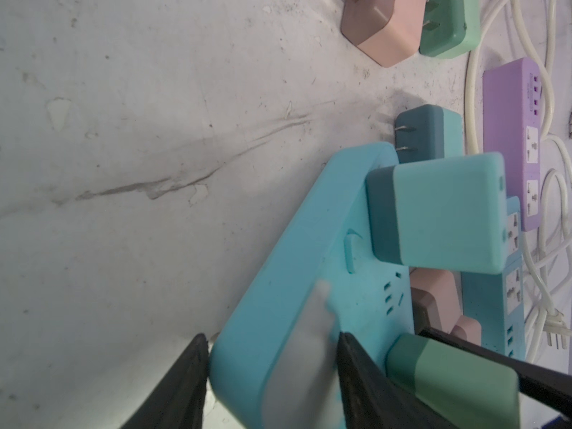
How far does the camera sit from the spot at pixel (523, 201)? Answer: 24.5 cm
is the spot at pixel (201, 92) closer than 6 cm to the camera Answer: No
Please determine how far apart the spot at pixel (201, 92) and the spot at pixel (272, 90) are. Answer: 3.8 cm
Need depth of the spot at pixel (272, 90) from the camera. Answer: 12.9 cm
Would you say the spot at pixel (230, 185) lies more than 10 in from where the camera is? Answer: No
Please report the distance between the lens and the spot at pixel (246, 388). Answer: 7.5 cm
